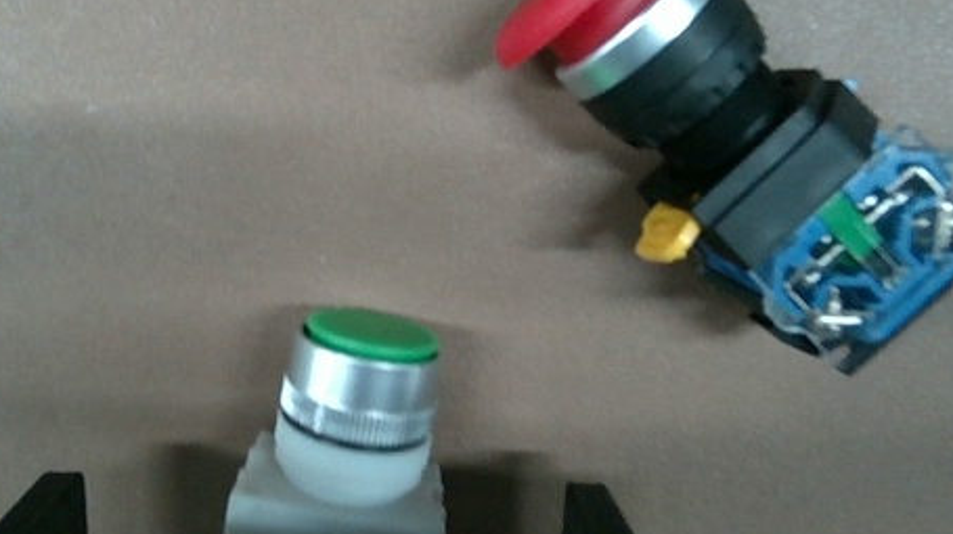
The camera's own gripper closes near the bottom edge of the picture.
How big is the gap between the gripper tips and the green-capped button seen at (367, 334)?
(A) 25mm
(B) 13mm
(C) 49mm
(C)
